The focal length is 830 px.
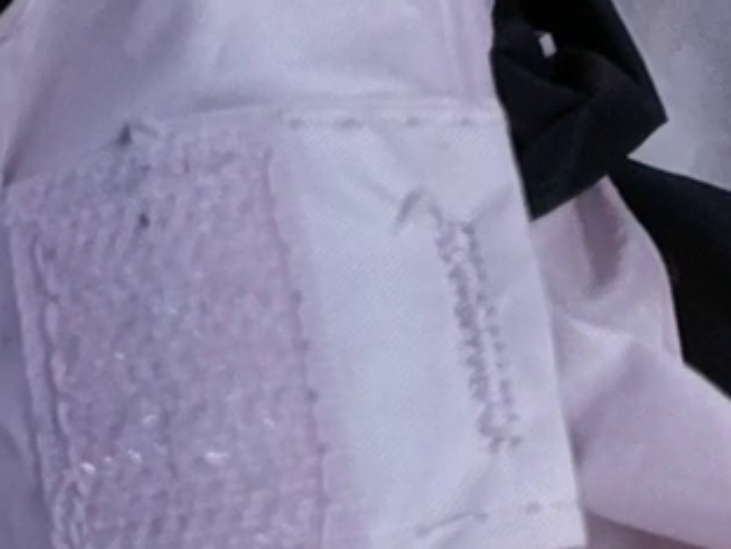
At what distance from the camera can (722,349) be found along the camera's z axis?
4.53 inches

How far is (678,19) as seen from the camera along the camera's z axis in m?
0.162

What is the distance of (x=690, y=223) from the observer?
121mm

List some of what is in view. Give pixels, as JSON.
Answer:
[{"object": "closure strap", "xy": [262, 372]}]

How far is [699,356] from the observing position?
0.114 m

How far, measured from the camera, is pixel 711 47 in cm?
16.1

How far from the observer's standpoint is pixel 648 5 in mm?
162
